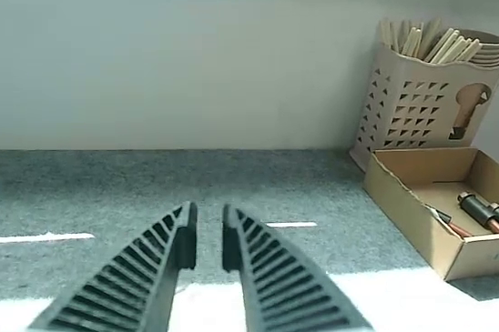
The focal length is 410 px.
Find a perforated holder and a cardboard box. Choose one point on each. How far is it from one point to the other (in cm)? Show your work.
Perforated holder: at (422, 104), depth ≈ 49.0 cm
Cardboard box: at (418, 167), depth ≈ 51.6 cm
Gap in the image plane ≈ 7.8 cm
Depth gap = 51.6 − 49.0 = 2.6 cm
Distance = √(gap in the image plane² + depth gap²) = √(7.8² + 2.6²) = 8.2 cm
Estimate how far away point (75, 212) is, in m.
0.41
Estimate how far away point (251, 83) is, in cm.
51.9
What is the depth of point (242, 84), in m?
0.52
